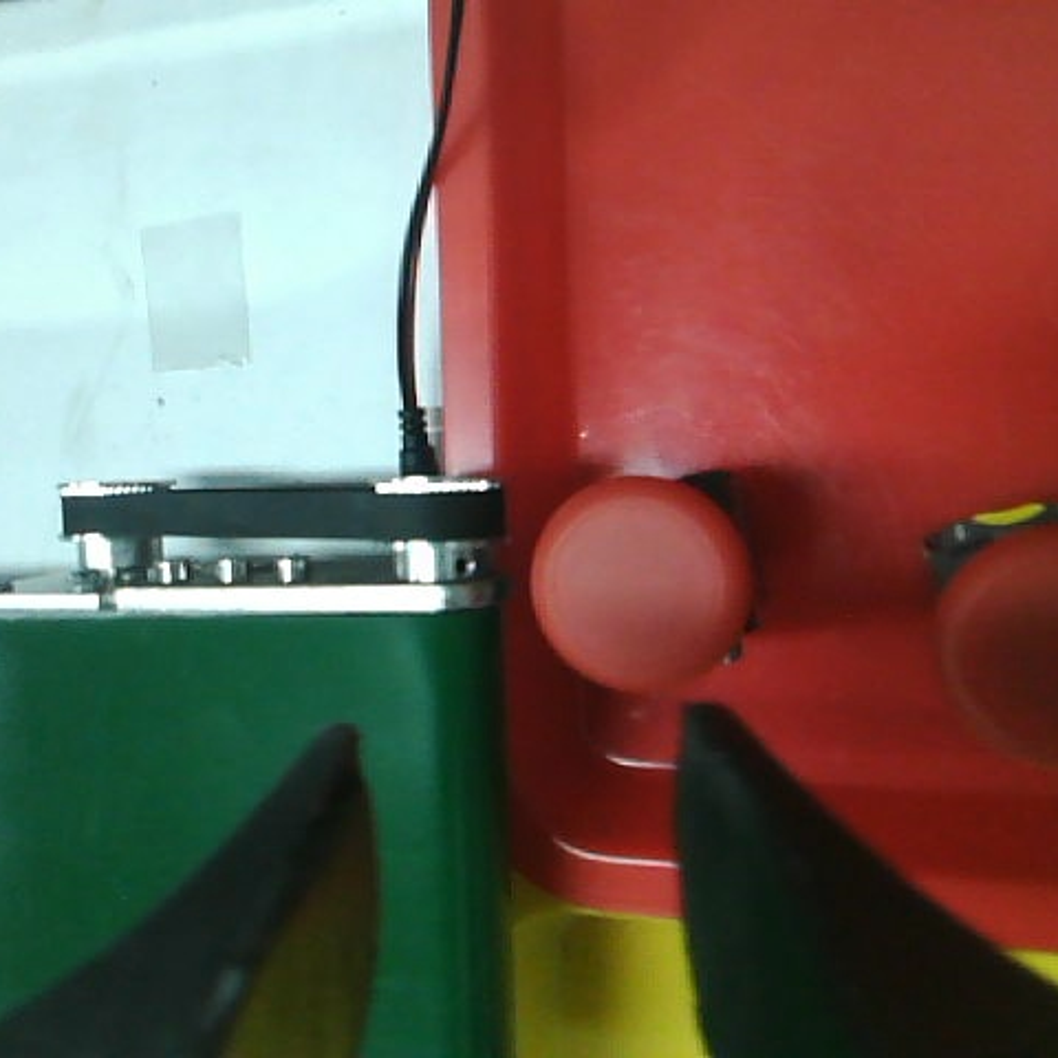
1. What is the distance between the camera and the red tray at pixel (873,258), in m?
0.243 m
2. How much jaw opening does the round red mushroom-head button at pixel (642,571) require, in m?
0.038 m
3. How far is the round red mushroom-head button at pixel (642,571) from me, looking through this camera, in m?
0.183 m
